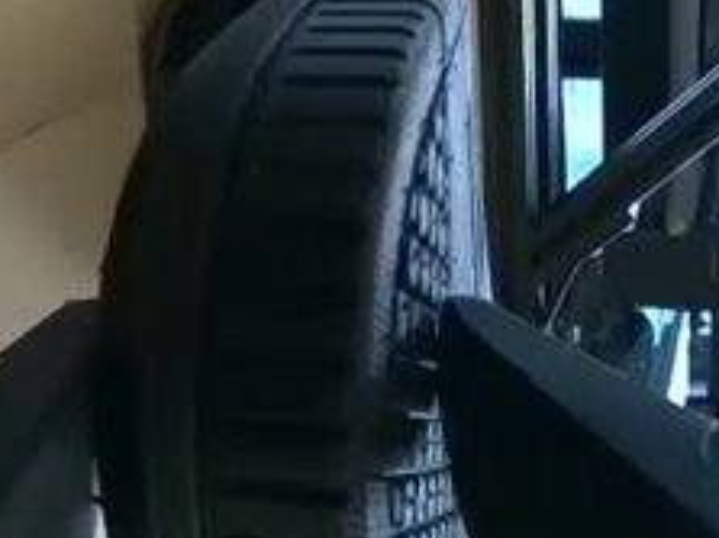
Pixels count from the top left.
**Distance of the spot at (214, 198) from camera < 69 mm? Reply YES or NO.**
NO

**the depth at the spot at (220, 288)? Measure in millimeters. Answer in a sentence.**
It's about 95 mm away.

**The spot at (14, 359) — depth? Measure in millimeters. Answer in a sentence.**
I'd say 85 mm.

